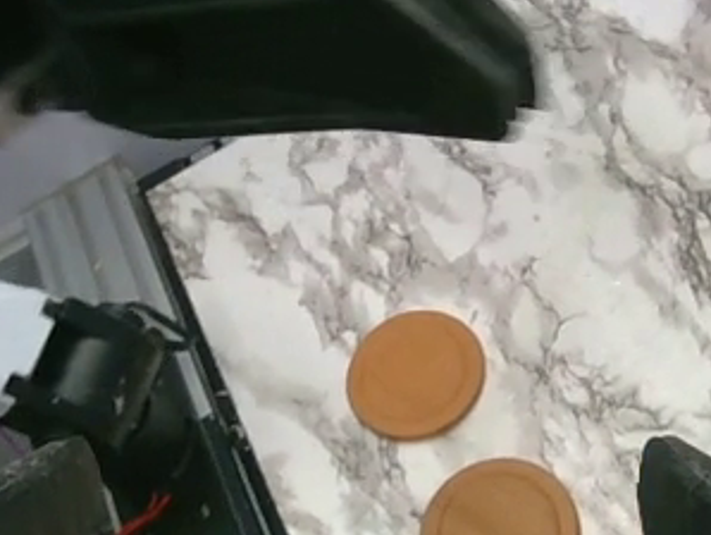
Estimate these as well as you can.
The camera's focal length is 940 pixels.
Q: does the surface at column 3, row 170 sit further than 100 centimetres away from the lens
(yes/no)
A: No
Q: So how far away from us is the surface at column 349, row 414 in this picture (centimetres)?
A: The depth is 59.6 centimetres.
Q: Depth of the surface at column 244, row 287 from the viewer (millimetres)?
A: That's 684 millimetres.
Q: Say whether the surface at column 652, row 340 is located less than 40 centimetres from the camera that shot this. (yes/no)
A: No
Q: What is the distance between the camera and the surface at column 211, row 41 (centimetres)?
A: Around 16.6 centimetres.
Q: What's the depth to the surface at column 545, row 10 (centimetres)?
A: Somewhere near 74.1 centimetres.
